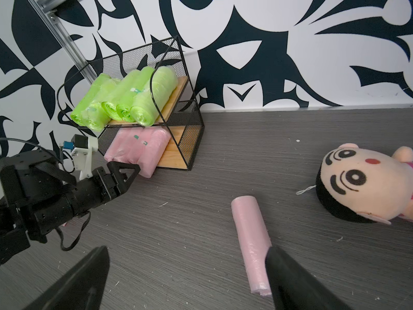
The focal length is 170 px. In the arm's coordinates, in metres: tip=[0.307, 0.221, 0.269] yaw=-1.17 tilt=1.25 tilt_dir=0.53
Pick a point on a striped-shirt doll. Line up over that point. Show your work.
Striped-shirt doll: pixel (370, 182)
Where the gripper would land: (247, 308)
Error right in the image ~ 0.196 m
Error up in the image ~ 0.111 m
Image right, in the arm's axes = (cos(yaw), sin(yaw)) = (cos(-1.17), sin(-1.17)) = (0.390, -0.921)
Image up, in the arm's axes = (-sin(yaw), cos(yaw)) = (0.921, 0.390)
Move = error right * image right + error up * image up = 0.196 * (0.390, -0.921) + 0.111 * (0.921, 0.390) = (0.179, -0.137) m
Goal = tip + move = (0.307, 0.221) + (0.179, -0.137) = (0.486, 0.084) m
Distance to move = sqrt(0.179**2 + (-0.137)**2) = 0.225 m
Lined up to begin with (within 0.02 m)? 0.225 >= 0.02, so no
